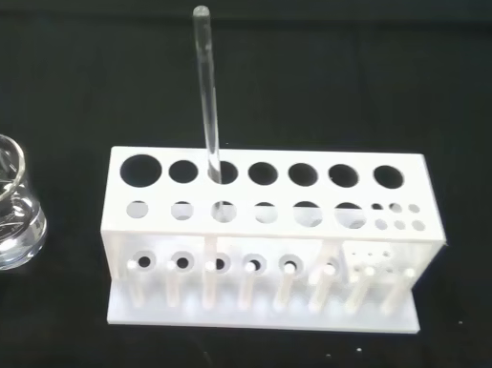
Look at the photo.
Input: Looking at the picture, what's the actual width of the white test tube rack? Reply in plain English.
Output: For the white test tube rack, the width is 13.1 centimetres.
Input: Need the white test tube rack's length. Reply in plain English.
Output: Measured end to end, the white test tube rack is approximately 22.5 centimetres.
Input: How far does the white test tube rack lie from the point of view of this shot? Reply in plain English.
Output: The range from the camera to the white test tube rack is 39.2 centimetres.
